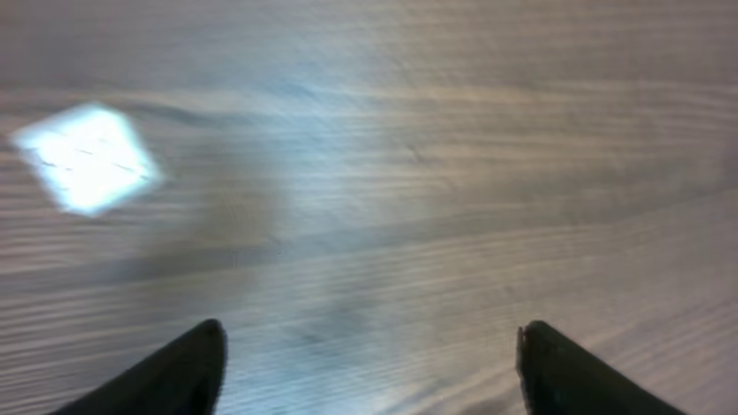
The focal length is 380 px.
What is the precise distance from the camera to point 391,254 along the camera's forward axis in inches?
7.81

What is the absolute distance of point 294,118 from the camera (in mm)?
180

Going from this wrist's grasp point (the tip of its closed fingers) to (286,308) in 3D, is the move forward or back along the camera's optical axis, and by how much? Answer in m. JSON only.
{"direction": "forward", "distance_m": 0.088}

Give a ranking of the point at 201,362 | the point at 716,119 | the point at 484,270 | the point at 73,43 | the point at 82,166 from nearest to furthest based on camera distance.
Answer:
1. the point at 201,362
2. the point at 82,166
3. the point at 73,43
4. the point at 484,270
5. the point at 716,119

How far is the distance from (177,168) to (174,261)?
0.041 metres

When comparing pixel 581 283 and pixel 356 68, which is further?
pixel 581 283

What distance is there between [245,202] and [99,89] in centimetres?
7.5

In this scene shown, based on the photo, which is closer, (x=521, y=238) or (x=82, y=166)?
(x=82, y=166)

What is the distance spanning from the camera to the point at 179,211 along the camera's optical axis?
0.166 meters

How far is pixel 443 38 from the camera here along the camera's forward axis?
0.202 metres

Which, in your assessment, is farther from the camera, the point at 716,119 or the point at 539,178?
the point at 716,119

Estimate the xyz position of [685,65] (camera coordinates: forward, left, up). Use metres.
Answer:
(0.260, -0.221, 0.101)

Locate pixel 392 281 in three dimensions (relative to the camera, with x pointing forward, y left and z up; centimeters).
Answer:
(19.9, -1.2, -3.9)

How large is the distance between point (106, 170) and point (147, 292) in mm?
60

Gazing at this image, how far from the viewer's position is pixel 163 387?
0.068 m

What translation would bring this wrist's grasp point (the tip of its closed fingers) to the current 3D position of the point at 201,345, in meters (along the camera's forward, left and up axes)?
(-0.013, 0.036, 0.004)

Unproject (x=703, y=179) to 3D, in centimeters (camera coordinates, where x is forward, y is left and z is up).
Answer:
(27.1, -24.4, 2.1)

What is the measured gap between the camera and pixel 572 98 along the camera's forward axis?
9.09 inches

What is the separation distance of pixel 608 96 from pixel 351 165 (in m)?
0.178

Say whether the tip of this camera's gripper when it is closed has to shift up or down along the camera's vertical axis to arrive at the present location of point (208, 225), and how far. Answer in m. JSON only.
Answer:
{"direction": "up", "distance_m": 0.026}

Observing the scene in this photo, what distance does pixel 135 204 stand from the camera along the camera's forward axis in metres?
0.161

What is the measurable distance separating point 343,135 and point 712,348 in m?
0.321

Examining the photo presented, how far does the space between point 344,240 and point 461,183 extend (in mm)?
73

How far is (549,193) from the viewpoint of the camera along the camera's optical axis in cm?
22.8

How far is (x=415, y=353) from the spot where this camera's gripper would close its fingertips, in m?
0.122

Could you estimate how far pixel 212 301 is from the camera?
17.2 centimetres

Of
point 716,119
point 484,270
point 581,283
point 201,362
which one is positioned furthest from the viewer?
point 716,119
